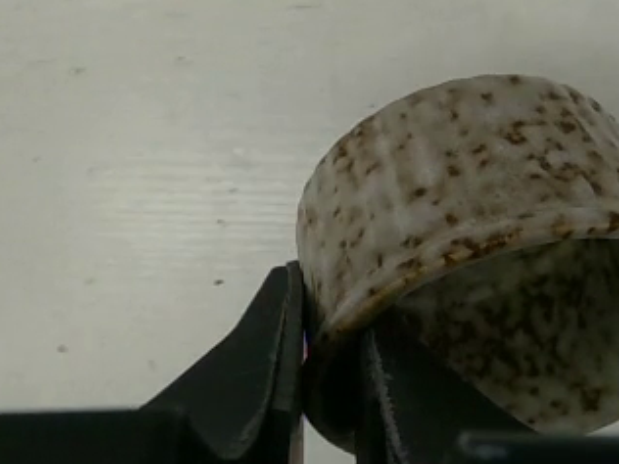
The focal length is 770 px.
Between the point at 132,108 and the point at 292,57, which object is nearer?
the point at 292,57

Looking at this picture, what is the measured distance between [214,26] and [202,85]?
17 millimetres

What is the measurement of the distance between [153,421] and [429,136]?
93 mm

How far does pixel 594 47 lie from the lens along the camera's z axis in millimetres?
180

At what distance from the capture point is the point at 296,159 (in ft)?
0.697

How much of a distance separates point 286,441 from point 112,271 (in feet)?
0.604

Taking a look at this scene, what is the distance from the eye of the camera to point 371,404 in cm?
8.3

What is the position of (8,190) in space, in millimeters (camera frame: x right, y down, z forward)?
(-95, -13, 247)

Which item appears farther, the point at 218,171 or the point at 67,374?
the point at 67,374

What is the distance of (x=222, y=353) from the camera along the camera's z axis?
0.101m

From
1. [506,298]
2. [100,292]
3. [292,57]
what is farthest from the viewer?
[100,292]

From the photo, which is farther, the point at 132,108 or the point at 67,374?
the point at 67,374

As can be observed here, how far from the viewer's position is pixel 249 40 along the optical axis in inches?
8.14

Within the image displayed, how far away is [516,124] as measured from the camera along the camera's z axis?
0.394 feet

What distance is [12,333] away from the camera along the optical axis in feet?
0.865

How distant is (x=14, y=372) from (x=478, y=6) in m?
0.194

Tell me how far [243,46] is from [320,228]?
0.095 metres

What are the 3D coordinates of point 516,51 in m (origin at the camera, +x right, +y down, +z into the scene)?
(0.051, -0.044, 0.186)

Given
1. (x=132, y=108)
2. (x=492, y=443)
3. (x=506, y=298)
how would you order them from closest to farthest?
(x=492, y=443) < (x=506, y=298) < (x=132, y=108)

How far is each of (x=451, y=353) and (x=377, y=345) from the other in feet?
0.188

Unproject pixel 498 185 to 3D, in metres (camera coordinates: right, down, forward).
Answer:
(0.028, -0.007, 0.112)

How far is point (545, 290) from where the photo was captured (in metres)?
0.158

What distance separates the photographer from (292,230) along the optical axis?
21.9 centimetres
